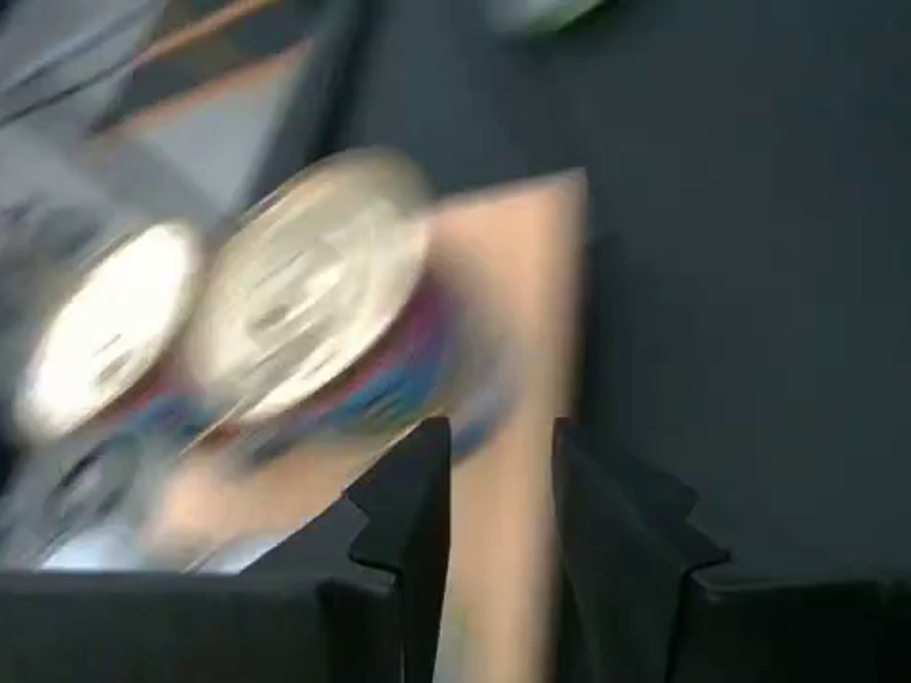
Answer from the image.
(1) Q: in the gripper's frame, how should the end effector translate to align with the lid near column 319, row 262 in mm? Use a full sentence.
Solution: Relative to where the gripper currently aims, the lid near column 319, row 262 lies 47 mm to the left and 16 mm up.
(2) How much farther forward along the approach axis is the lid near column 319, row 262 than the fingertips in mm? Use a full sentence.
Solution: To be level with the lid near column 319, row 262, the gripper must still advance 88 mm.
